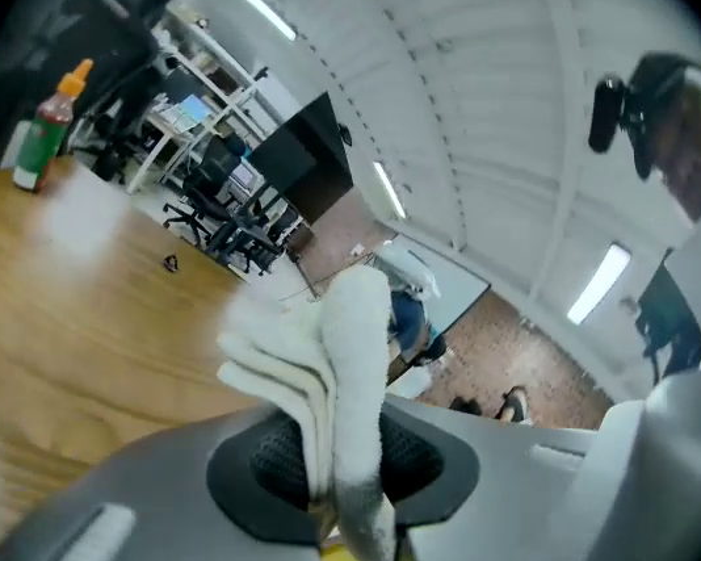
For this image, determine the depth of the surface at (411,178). 3.39 m
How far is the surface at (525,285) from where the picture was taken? 2.58 m
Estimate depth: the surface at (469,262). 3.31 m
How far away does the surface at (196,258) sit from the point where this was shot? 0.35 m
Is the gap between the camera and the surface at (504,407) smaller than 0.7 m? no
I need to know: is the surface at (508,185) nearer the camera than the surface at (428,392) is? yes
